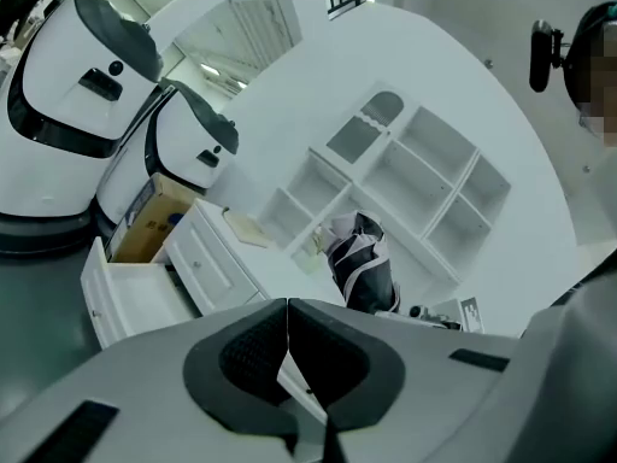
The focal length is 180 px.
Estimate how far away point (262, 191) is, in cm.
129.8
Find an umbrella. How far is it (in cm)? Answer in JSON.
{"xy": [364, 267], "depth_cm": 19.3}
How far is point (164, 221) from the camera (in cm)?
72.3
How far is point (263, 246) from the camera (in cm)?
79.9
